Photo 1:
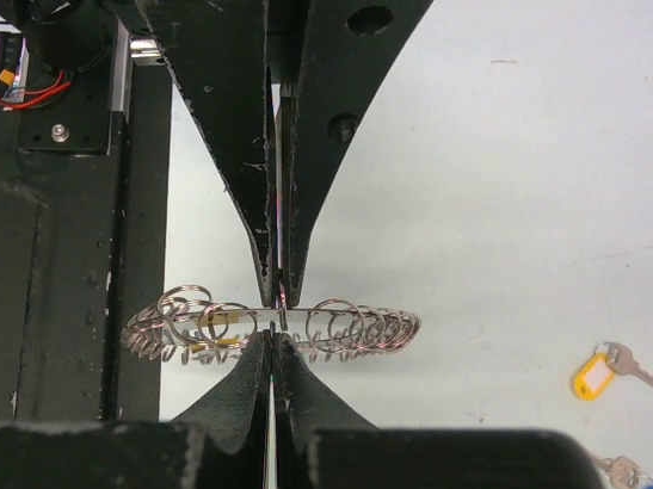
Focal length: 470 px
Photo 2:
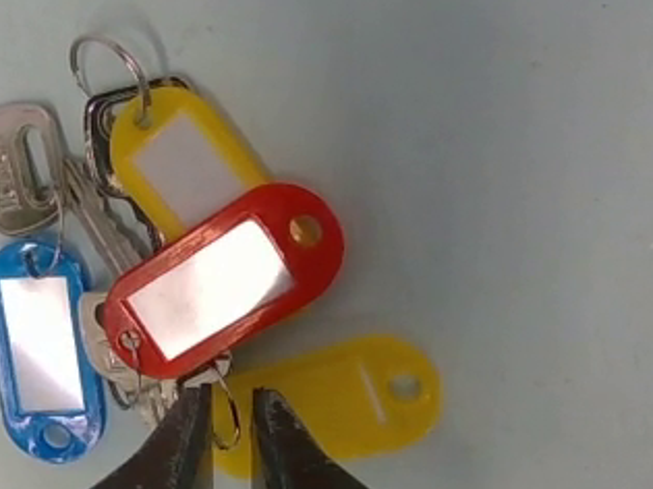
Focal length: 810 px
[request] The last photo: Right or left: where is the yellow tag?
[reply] left
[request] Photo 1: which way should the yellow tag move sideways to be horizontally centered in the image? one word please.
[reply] left
